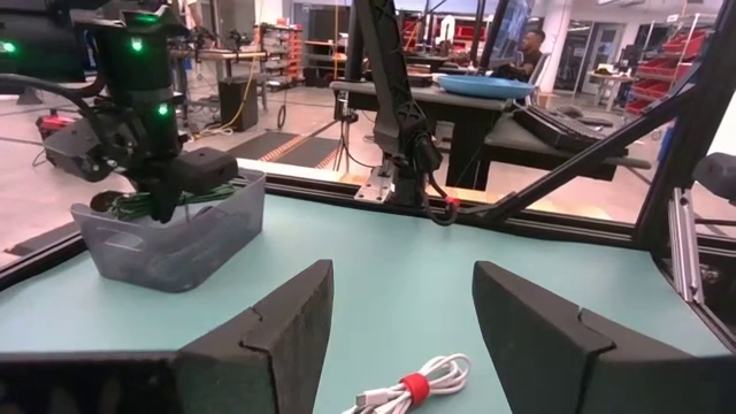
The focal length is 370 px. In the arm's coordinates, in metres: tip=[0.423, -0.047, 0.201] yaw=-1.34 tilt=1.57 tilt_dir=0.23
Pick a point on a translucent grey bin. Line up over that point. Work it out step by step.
Translucent grey bin: pixel (159, 257)
Spot straight below the gripper: below the image
Gap right in the image ≈ -0.227 m
Gap up in the image ≈ 0.269 m
Image right, in the arm's axes = (cos(yaw), sin(yaw)) = (cos(-1.34), sin(-1.34)) = (0.229, -0.973)
Image up, in the arm's axes = (-sin(yaw), cos(yaw)) = (0.973, 0.229)
Move = gap right × image right + gap up × image up = -0.227 × (0.229, -0.973) + 0.269 × (0.973, 0.229) = (0.210, 0.282) m
Goal = tip + move = (0.423, -0.047) + (0.210, 0.282) = (0.633, 0.235) m
Length of the move = √(0.210² + 0.282²) = 0.352 m
Already lined up (within 0.02 m)? 0.352 ≥ 0.02, so no
